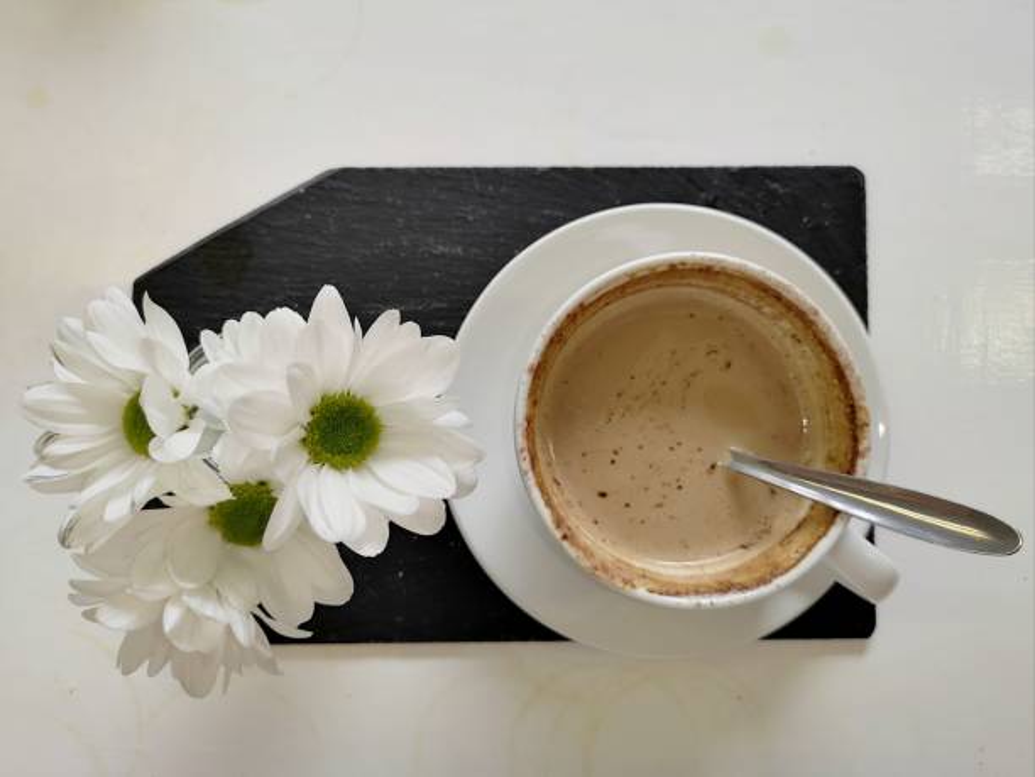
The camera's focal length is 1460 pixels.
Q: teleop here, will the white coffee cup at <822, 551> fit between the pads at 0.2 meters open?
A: yep
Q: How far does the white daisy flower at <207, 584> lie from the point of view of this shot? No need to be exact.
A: roughly 39 centimeters
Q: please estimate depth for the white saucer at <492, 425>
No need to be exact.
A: roughly 46 centimeters
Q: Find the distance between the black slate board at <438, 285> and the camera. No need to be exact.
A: roughly 49 centimeters
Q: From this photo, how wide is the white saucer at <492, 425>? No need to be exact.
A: roughly 14 centimeters
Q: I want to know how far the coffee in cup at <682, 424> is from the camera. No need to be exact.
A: roughly 48 centimeters
